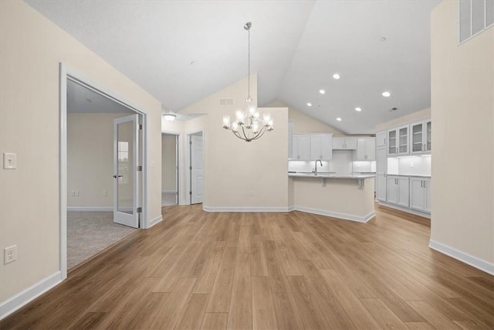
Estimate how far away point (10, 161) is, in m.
1.67
